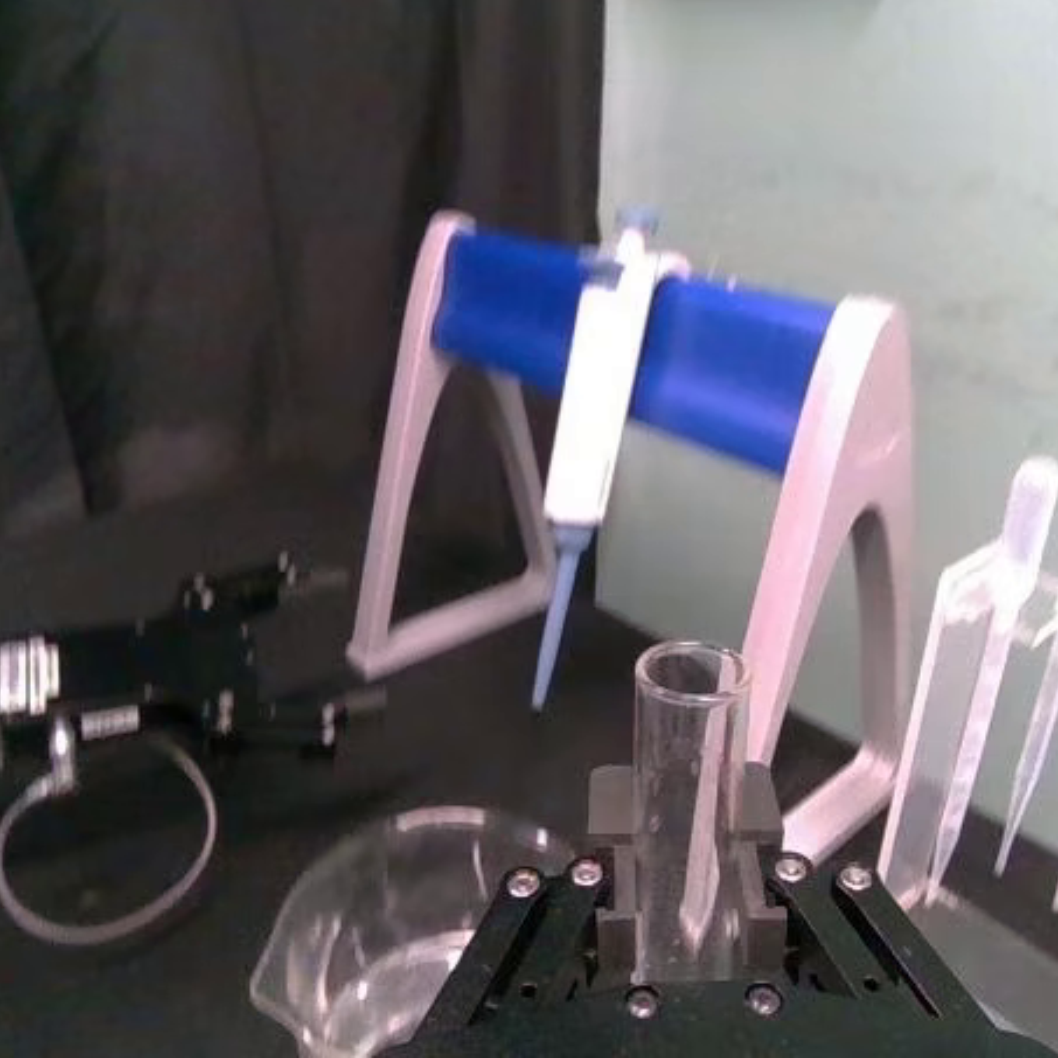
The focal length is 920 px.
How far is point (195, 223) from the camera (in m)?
0.743
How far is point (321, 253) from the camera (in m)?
0.812
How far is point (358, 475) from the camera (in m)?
0.873
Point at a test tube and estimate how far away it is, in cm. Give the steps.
Pixel: (692, 683)
Endpoints: (636, 812), (736, 813)
Span in the image = sqrt((736 - 636)^2 + (813 - 812)^2) = 100 px
Real span: about 1.5 cm
Depth = focal length * real span / span in the image = 920 * 1.5 / 100 = 13.8 cm
